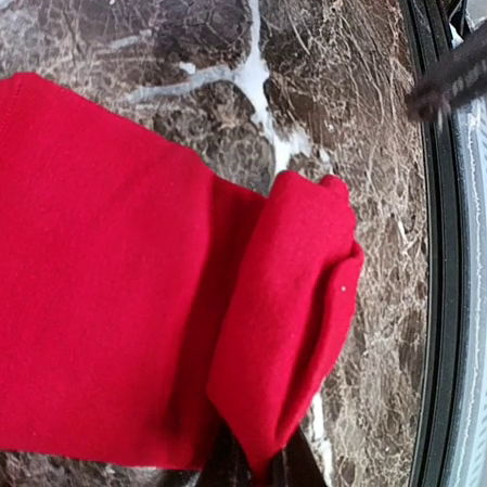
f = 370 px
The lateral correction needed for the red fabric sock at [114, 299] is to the left.
